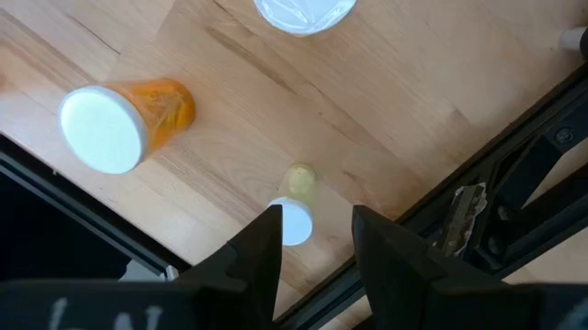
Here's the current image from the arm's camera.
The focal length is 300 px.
What's the grasp width for the wider orange bottle near (120, 124)? Answer in inches. Tell me briefly.

Best guess: 1.7 inches.

Can you estimate how long the wider orange bottle near (120, 124) is? Answer in inches. Tell me briefly.

Roughly 3.0 inches at its longest.

how far is it the tiny bottle near (293, 213) to the wider orange bottle near (120, 124)
Answer in inches. Tell me briefly.

Close to 3.7 inches.

